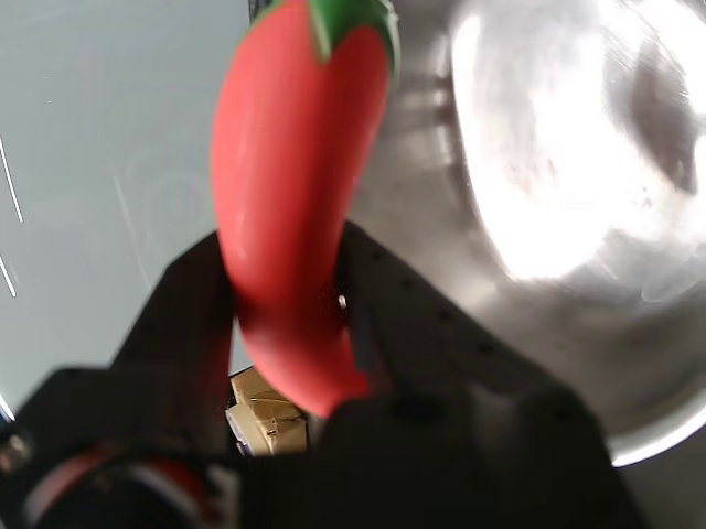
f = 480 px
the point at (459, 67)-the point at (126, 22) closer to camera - the point at (459, 67)
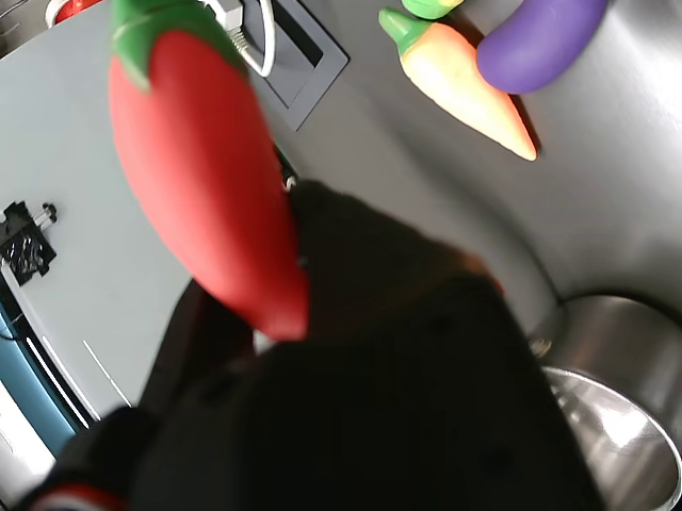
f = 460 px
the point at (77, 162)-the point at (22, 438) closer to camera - the point at (77, 162)
